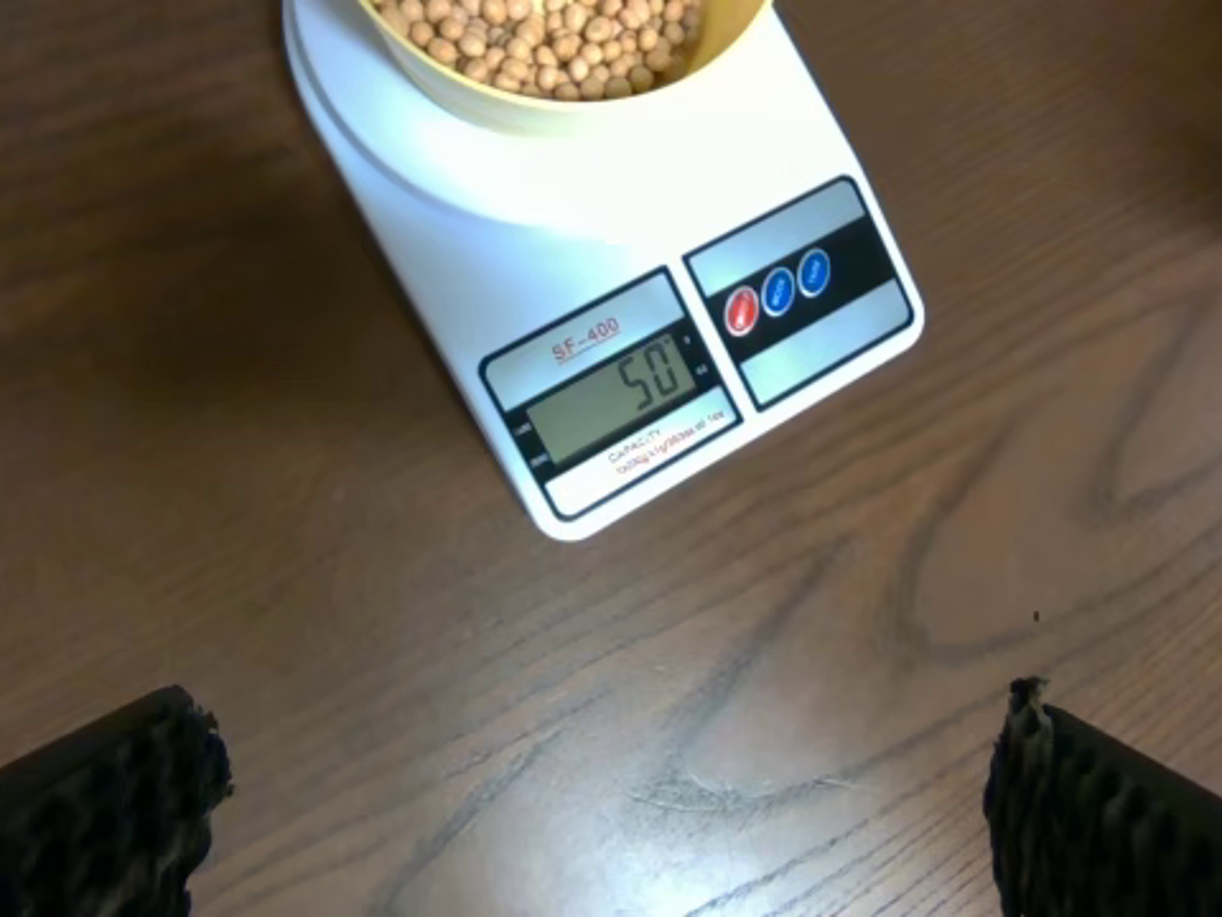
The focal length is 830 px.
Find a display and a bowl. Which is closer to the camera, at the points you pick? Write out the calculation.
Display: at (642, 378), depth ≈ 25.4 cm
Bowl: at (512, 113), depth ≈ 20.1 cm
Depths: 20.1 < 25.4
Closer to the camera: bowl
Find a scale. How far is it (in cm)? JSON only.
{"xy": [653, 276], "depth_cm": 25.5}
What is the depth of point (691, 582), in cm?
27.1
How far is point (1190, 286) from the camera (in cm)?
32.3
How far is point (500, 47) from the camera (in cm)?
21.7
